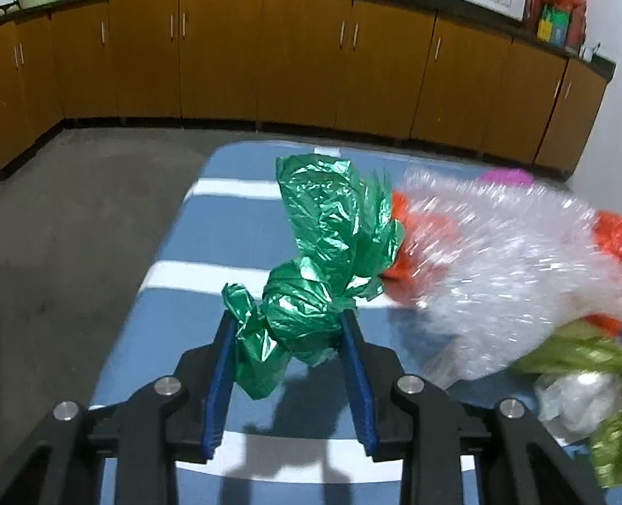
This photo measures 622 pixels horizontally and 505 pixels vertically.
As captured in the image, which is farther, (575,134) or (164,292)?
(575,134)

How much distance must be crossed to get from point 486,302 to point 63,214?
4.352 feet

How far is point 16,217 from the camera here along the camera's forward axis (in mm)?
971

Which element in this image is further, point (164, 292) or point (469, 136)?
point (469, 136)

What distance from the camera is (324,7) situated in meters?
1.177

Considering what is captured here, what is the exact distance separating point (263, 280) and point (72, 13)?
1.795 m

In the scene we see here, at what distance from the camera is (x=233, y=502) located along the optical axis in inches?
5.63

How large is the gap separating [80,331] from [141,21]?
133.4 cm

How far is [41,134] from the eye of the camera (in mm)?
1296

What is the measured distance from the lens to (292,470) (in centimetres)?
16.2

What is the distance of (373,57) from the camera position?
4.348ft

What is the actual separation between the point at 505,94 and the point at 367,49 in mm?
736

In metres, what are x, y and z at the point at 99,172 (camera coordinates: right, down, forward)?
(-0.892, -0.334, 1.237)

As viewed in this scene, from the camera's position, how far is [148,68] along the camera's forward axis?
1.325m

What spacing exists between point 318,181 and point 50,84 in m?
1.921

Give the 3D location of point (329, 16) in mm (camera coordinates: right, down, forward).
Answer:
(92, -987, 1202)

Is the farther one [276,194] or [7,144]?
[7,144]

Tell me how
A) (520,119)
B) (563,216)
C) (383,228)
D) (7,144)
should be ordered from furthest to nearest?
(520,119), (7,144), (563,216), (383,228)

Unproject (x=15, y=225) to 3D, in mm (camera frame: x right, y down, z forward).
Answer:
(-1109, -89, 946)

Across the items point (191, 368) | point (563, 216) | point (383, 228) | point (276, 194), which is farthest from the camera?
point (276, 194)

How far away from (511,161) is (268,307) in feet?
6.699

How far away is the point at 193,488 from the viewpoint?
145 millimetres

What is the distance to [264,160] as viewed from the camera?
1.337 ft
